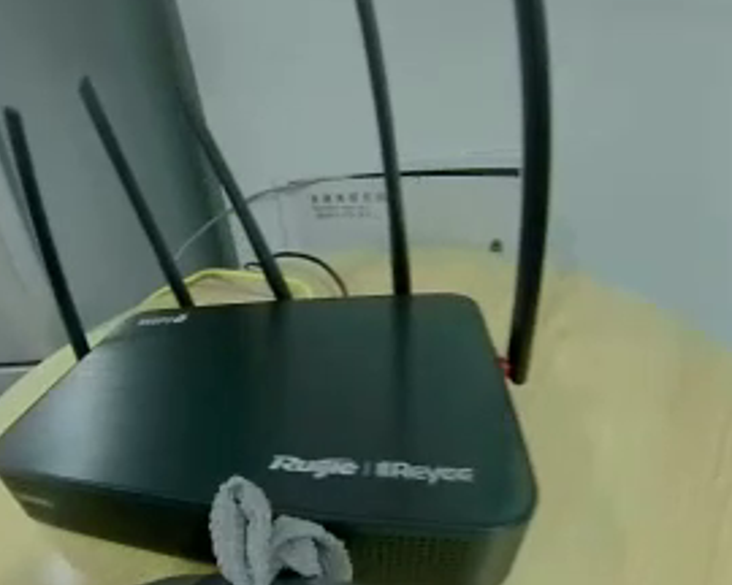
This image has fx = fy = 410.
Operator: What's the distance to the router at (267, 410) from the camera position?
Robot: 15.6 centimeters
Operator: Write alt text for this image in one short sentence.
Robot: A black Wi-Fi router with tall antennas on a light wooden surface.
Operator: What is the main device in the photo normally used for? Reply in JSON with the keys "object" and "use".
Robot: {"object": "router", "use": "connecting devices to a network and the internet"}
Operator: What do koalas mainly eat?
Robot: Eucalyptus leaves
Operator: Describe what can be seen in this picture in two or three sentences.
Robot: A dark router with several long black antennas sits on a pale, wood-coloured surface. A bit of grey, fuzzy fabric pokes up in front of it at the bottom of the view. Behind it are a yellow cable, a thin dark cable and a pale wall.
